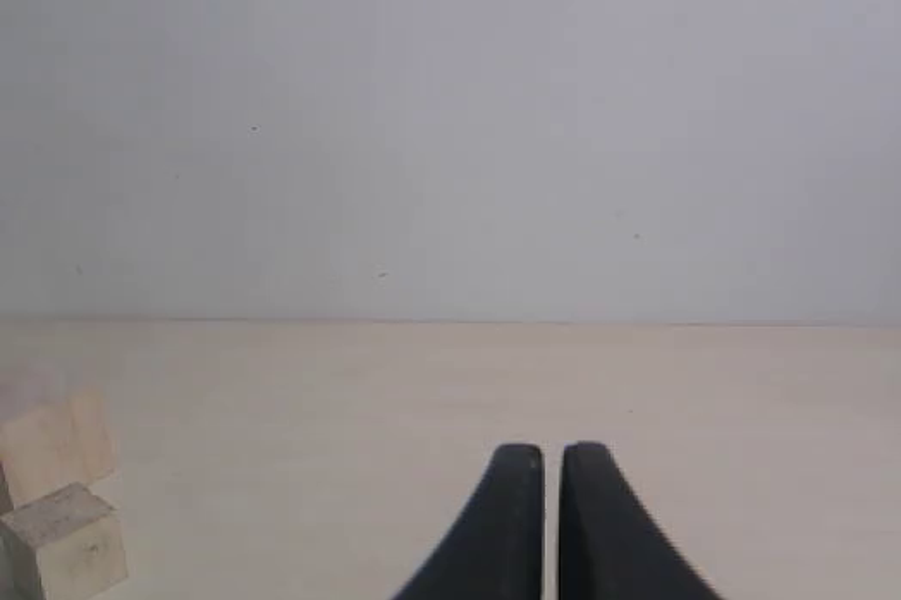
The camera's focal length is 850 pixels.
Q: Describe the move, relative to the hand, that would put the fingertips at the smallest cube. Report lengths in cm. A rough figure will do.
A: 22 left; 19 down; 23 forward
